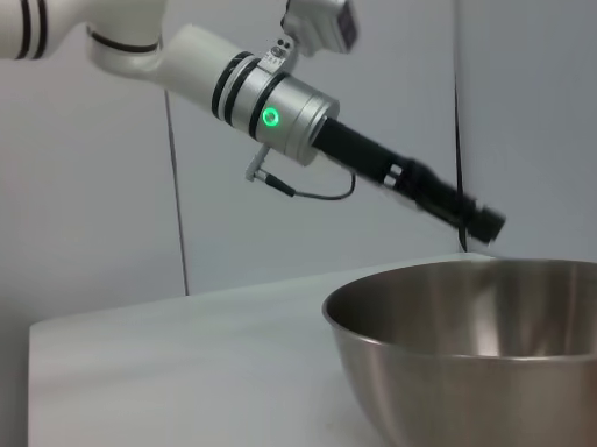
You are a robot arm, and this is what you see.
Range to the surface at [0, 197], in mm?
about 821 mm
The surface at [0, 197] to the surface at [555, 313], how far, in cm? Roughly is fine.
about 62 cm
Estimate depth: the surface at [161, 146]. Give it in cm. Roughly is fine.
about 88 cm
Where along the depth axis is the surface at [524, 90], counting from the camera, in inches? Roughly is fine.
about 35 in
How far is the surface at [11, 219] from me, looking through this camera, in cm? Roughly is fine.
about 83 cm
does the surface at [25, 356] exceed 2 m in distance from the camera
no
